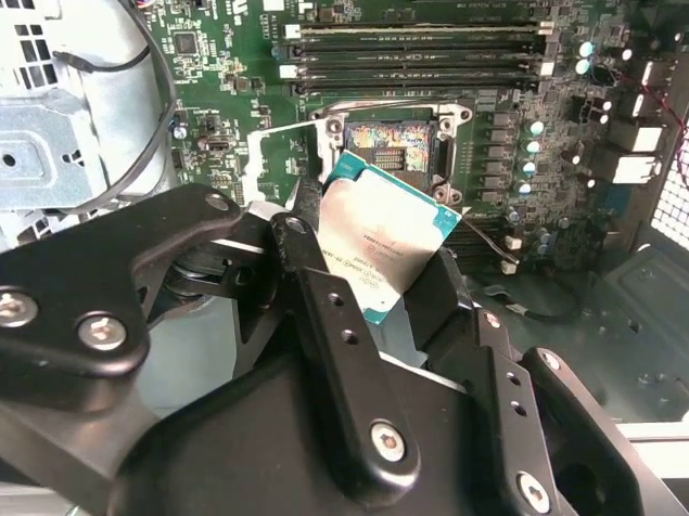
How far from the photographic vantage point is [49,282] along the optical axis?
64 millimetres

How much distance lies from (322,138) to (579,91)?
0.16m

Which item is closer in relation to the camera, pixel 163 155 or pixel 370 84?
pixel 370 84

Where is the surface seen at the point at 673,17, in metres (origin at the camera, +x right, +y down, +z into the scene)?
(0.183, -0.134, 0.237)

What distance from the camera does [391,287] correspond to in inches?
5.94

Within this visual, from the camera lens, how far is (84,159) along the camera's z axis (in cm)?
20.0

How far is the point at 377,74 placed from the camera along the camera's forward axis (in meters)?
0.26

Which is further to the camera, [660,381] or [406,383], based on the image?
[660,381]

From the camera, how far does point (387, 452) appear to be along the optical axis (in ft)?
0.20

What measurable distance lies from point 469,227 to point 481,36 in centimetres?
12.5

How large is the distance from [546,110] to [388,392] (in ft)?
0.87

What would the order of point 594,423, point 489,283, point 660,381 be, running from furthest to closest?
point 489,283 > point 660,381 > point 594,423

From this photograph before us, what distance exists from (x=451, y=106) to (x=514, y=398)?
0.732ft

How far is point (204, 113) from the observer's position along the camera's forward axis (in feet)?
0.89

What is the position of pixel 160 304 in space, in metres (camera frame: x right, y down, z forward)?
(-0.041, 0.010, 0.095)

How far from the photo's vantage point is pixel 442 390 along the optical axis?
0.09 metres

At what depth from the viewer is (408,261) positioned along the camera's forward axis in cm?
14.6

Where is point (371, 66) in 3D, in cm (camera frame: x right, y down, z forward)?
(1.6, -11.5, 25.6)

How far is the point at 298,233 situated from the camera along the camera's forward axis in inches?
4.35

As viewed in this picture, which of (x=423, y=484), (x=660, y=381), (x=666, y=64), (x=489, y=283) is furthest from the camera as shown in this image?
(x=489, y=283)

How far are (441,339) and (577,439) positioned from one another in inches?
1.70

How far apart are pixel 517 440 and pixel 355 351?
0.108 ft
